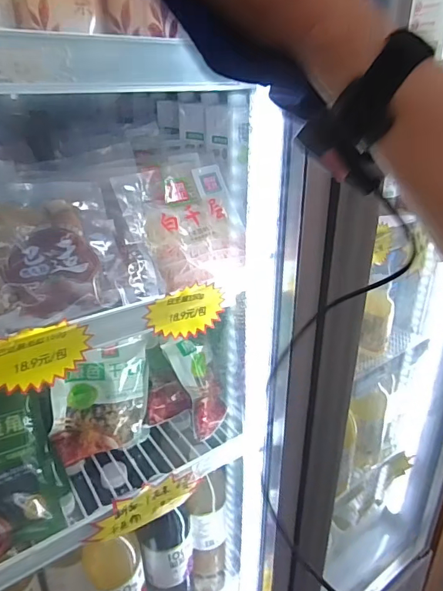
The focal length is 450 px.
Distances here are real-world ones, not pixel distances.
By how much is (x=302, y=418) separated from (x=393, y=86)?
0.423m

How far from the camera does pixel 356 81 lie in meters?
0.255

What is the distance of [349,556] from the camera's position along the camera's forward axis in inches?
52.42

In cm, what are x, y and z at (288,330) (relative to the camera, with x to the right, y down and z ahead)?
(7.5, 3.8, 50.0)

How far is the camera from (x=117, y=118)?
2.753ft

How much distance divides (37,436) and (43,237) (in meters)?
0.253

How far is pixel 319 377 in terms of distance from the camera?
55.6 cm

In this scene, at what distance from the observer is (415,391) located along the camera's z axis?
3.374ft

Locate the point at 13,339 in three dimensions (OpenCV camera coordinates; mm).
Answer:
(-177, 36, 390)

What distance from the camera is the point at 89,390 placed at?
60.9 cm

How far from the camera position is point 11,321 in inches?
16.42

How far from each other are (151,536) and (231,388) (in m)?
0.294

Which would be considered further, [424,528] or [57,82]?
[424,528]

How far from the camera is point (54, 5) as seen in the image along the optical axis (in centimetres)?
44.1

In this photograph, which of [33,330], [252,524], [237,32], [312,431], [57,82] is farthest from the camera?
[252,524]

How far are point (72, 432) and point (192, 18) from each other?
519 mm

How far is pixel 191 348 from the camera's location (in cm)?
65.4

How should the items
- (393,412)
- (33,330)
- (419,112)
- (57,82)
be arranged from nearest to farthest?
(419,112)
(57,82)
(33,330)
(393,412)

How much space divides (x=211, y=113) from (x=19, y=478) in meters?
0.523

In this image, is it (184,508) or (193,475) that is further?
(184,508)

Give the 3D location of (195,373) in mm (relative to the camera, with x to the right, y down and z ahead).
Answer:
(-37, 112, 657)

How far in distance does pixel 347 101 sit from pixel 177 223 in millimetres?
303

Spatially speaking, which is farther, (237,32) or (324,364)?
(324,364)
